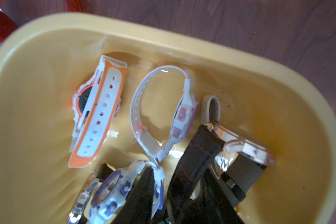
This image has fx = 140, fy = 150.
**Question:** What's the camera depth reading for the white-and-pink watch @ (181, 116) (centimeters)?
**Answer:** 9.7

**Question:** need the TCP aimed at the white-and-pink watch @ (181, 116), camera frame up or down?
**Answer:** up

